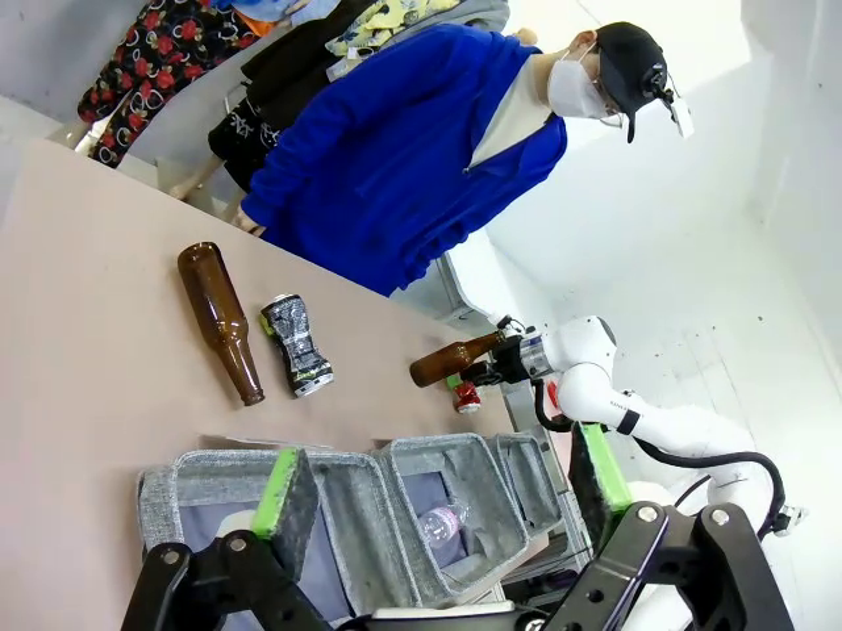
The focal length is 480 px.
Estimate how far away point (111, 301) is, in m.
0.42
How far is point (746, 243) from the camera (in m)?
2.83
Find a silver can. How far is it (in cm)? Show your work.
Position in the image: (296, 345)
Endpoints: (276, 299), (316, 389)
Size in the image = sqrt((316 - 276)^2 + (389 - 299)^2) = 98 px
True size: about 12.6 cm
Distance from the camera = focal length * true size / size in the image = 480 * 12.6 / 98 = 61.7 cm
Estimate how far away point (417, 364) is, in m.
0.91
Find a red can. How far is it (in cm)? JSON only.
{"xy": [463, 398], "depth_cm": 98.9}
